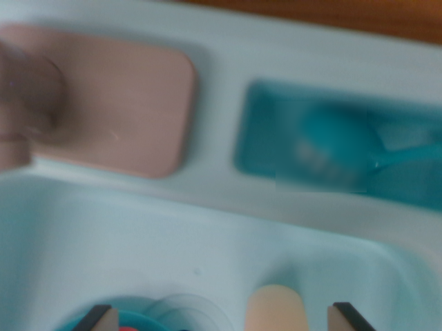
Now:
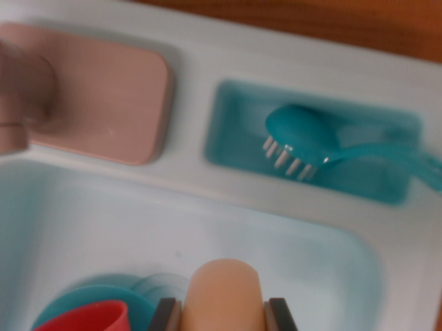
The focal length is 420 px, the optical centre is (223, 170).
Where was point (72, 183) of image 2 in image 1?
[79, 196]
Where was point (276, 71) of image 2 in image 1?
[313, 65]
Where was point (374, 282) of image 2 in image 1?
[429, 302]
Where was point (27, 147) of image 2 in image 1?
[30, 162]
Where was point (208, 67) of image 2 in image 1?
[235, 64]
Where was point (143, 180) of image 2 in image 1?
[164, 194]
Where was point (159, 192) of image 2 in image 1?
[175, 204]
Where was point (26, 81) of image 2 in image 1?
[29, 84]
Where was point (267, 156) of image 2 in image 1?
[301, 162]
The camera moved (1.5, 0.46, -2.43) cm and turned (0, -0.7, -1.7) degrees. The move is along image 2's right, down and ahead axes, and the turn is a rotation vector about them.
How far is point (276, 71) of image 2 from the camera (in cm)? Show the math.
Match in image 1: (313, 65)
Lens distortion: small
With the camera's turn undone = (313, 65) rotated by (0, 0.7, 1.7) degrees = (321, 68)
Shift in x = 321 − 276 = 45 px
Pixels from centre = 321 − 223 = 98 px
Depth = (focal length × move right − pixels from centre × move ahead) / shift = (420 × 1.5 − 98 × (-2.43)) / 45 = (630 − (-238.14)) / 45 = 868.14 / 45 = 19.3 cm
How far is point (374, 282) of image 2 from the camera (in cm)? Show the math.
Match in image 1: (429, 302)
Lens distortion: small
With the camera's turn undone = (429, 302) rotated by (0, 0.7, 1.7) degrees = (431, 309)
Shift in x = 431 − 374 = 57 px
Pixels from centre = 431 − 223 = 208 px
Depth = (focal length × move right − pixels from centre × move ahead) / shift = (420 × 1.5 − 208 × (-2.43)) / 57 = (630 − (-505.44)) / 57 = 1135.44 / 57 = 19.9 cm
